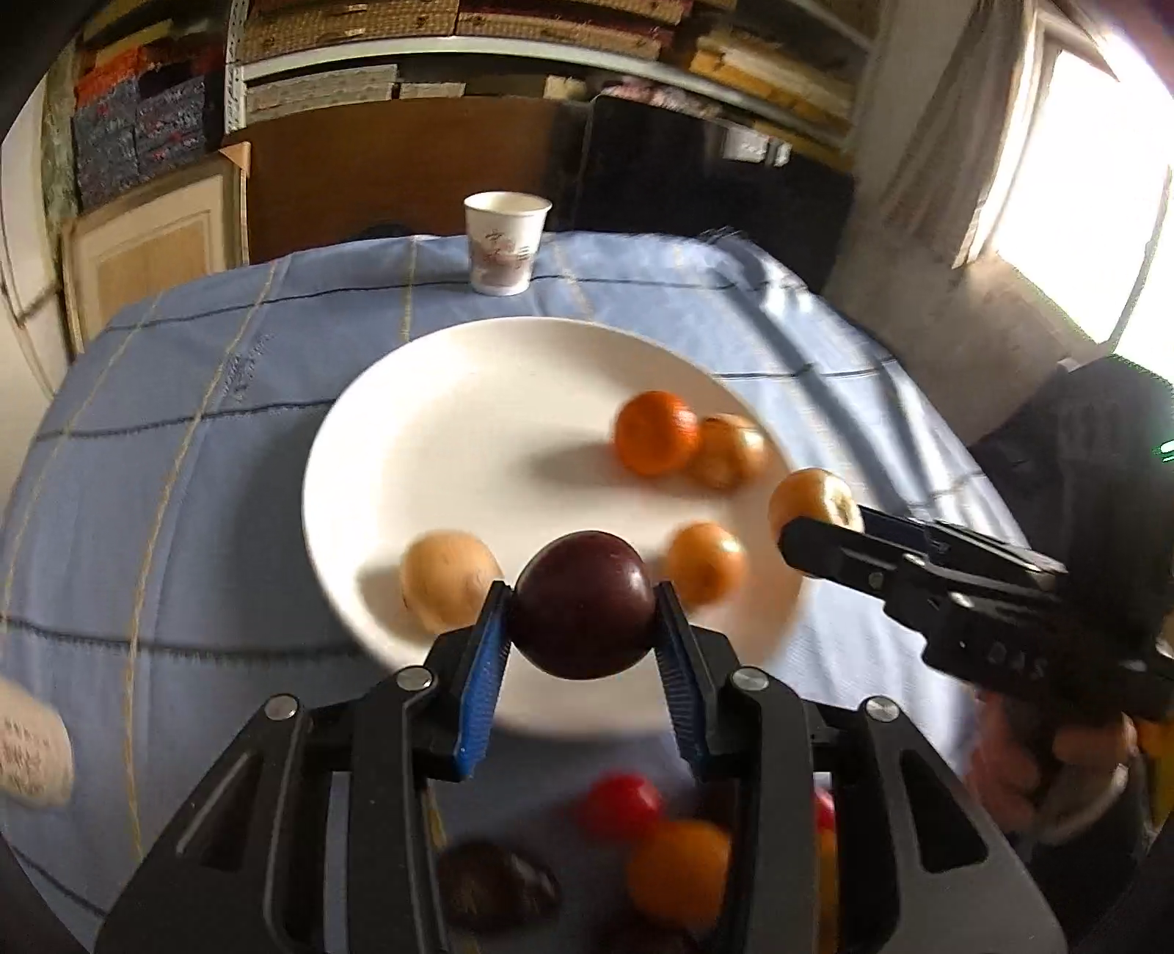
Give me the depth of the paper cup at pixel (x=503, y=223). Report lengths in cm. Leave out the unit.
32.2
For the dark fruit at pixel (x=585, y=604), is its width over 8 cm? (yes/no)
no
Is it the white oval plate or the dark fruit at pixel (x=585, y=604) that's farther from the camera?
white oval plate
Measure the dark fruit at pixel (x=585, y=604) to the white oval plate at pixel (x=478, y=428), straight line. Report lengths in cm. Leave out the unit.
17.6
